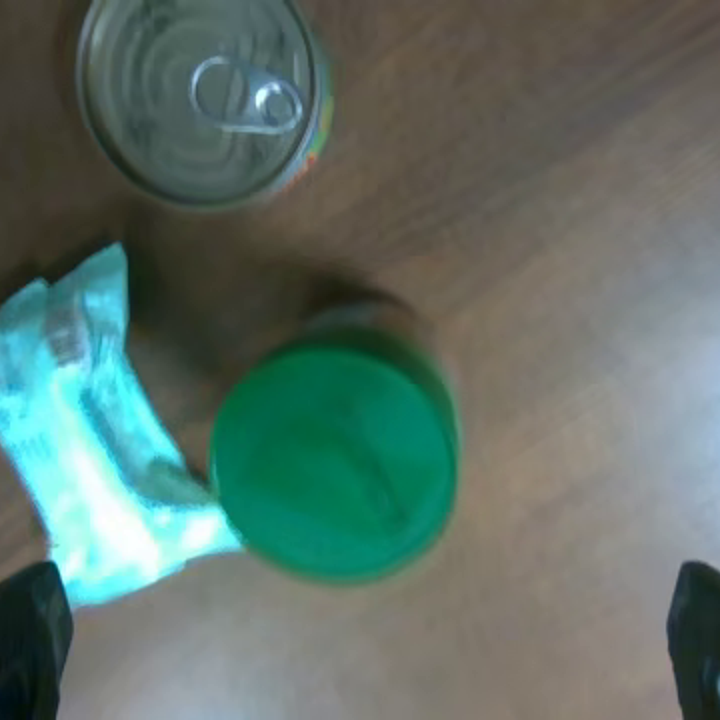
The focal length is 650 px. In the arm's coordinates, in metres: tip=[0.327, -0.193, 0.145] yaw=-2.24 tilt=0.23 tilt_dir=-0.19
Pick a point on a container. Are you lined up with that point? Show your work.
Container: pixel (335, 429)
Spot straight below the gripper: (403, 437)
Gap right in the image ≈ -0.016 m
Gap up in the image ≈ 0.001 m
Image right, in the arm's axes = (cos(yaw), sin(yaw)) = (cos(-2.24), sin(-2.24)) = (-0.620, -0.784)
Image up, in the arm's axes = (-sin(yaw), cos(yaw)) = (0.784, -0.620)
Move = gap right × image right + gap up × image up = -0.016 × (-0.620, -0.784) + 0.001 × (0.784, -0.620) = (0.011, 0.012) m
Goal = tip + move = (0.327, -0.193) + (0.011, 0.012) = (0.338, -0.181) m
Length of the move = √(0.011² + 0.012²) = 0.016 m
Lined up (within 0.02 m)? 0.016 < 0.02, so yes
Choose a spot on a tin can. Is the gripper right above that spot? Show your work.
Tin can: pixel (203, 71)
Spot straight below the gripper: (403, 437)
Gap right in the image ≈ -0.066 m
Gap up in the image ≈ 0.096 m
Image right, in the arm's axes = (cos(yaw), sin(yaw)) = (cos(-2.24), sin(-2.24)) = (-0.620, -0.784)
Image up, in the arm's axes = (-sin(yaw), cos(yaw)) = (0.784, -0.620)
Move = gap right × image right + gap up × image up = -0.066 × (-0.620, -0.784) + 0.096 × (0.784, -0.620) = (0.116, -0.008) m
Goal = tip + move = (0.327, -0.193) + (0.116, -0.008) = (0.443, -0.201) m
Length of the move = √(0.116² + (-0.008)²) = 0.116 m
Lined up (within 0.02 m)? 0.116 ≥ 0.02, so no
